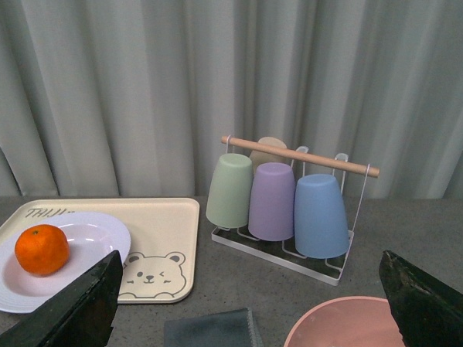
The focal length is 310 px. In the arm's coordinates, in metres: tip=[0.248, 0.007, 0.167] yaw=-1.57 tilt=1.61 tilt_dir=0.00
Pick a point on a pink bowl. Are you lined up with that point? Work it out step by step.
Pink bowl: at (342, 332)
Spot straight below the gripper: below the image
Offset right in the image ≈ 0.123 m
Offset up in the image ≈ 0.149 m
Image right, in the arm's axes = (cos(yaw), sin(yaw)) = (cos(-1.57), sin(-1.57)) = (0.001, -1.000)
Image up, in the arm's axes = (-sin(yaw), cos(yaw)) = (1.000, 0.001)
Move = offset right × image right + offset up × image up = 0.123 × (0.001, -1.000) + 0.149 × (1.000, 0.001) = (0.149, -0.123) m
Target = tip + move = (0.248, 0.007) + (0.149, -0.123) = (0.397, -0.116) m
Distance to move = √(0.149² + (-0.123)²) = 0.193 m
Lined up (within 0.02 m)? 0.193 ≥ 0.02, so no
